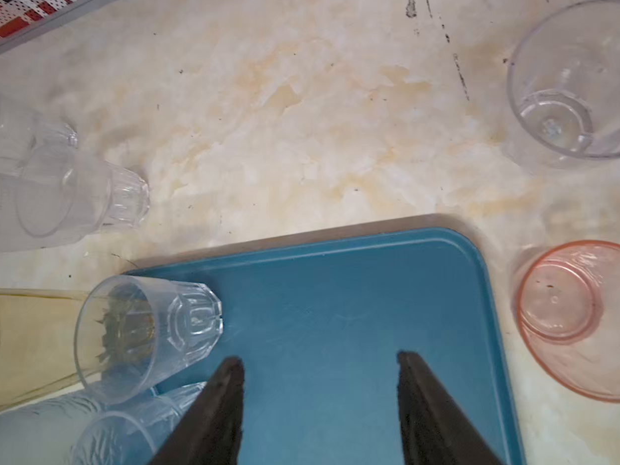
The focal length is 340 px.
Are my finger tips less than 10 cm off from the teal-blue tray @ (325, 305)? no
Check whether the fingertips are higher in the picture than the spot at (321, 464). yes
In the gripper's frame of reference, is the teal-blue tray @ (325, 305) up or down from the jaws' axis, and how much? 12.4 cm down
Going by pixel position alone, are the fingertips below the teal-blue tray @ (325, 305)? yes
